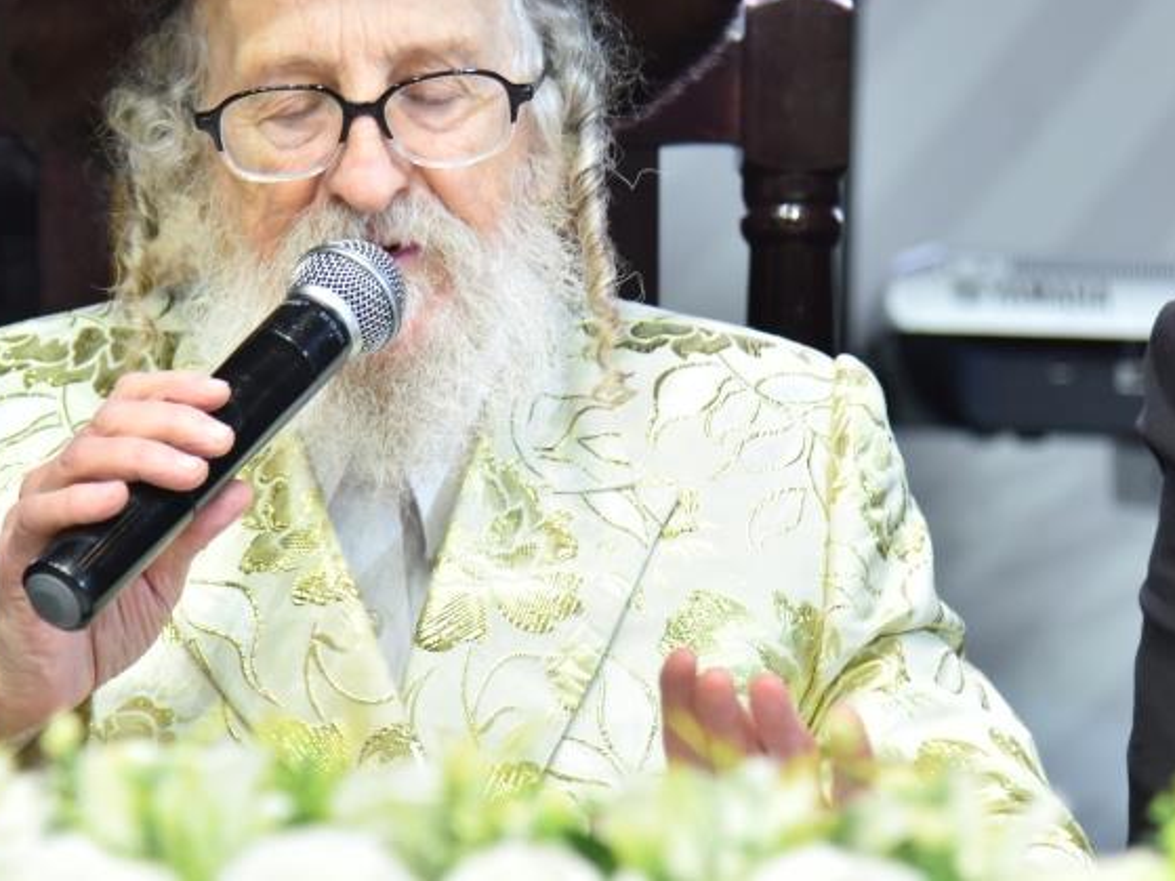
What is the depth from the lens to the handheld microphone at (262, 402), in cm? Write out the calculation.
Edges: (386, 252), (54, 629)
Real size across the line of sight ≈ 20.4 cm
Size in the image = √((386 − 54)² + (629 − 252)²) = 502 px
Focal length ≈ 5970 px
Distance = focal length × real size ÷ size in the image = 5970 × 20.4 ÷ 502 = 242.6 cm
